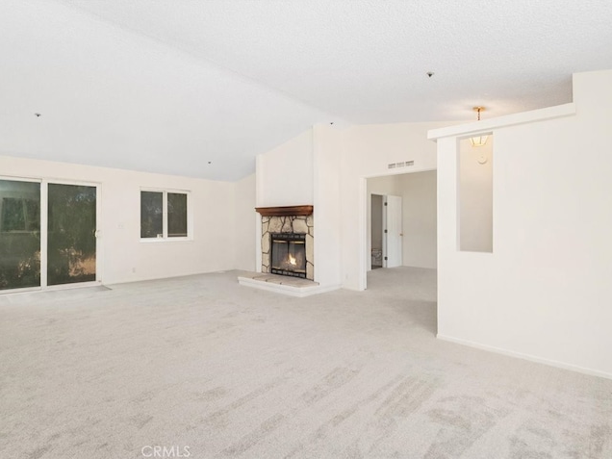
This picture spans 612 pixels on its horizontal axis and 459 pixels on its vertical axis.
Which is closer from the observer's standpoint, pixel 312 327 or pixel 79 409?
pixel 79 409

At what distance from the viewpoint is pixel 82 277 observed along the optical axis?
6584 mm

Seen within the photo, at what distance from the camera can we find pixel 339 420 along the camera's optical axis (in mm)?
2027

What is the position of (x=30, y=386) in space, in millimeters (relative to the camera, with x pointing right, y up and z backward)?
(-2036, -1159, -2474)

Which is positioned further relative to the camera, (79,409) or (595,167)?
(595,167)

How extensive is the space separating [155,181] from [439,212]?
6.33 metres

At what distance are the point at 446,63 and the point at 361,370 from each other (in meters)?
2.80

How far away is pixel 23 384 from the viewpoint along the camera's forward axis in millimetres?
2506

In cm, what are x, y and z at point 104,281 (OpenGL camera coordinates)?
(-408, -105, -678)

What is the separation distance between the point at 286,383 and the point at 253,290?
3.70 m

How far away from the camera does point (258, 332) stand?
146 inches

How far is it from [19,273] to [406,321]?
6.52 metres

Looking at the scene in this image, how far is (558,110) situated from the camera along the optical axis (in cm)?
280

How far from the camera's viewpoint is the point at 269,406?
220 centimetres

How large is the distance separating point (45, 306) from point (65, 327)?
57.2 inches

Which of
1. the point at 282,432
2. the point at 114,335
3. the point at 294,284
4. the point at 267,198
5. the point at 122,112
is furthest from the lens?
the point at 267,198

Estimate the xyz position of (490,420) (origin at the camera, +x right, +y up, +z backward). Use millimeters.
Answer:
(1119, -1157, -2035)

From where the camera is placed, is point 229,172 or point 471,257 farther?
point 229,172

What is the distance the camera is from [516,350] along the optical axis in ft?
9.94

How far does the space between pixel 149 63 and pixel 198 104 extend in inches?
45.3

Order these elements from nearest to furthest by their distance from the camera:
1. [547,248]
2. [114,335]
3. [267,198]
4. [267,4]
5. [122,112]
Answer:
1. [267,4]
2. [547,248]
3. [114,335]
4. [122,112]
5. [267,198]

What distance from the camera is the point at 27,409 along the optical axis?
217 centimetres

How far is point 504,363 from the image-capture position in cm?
288
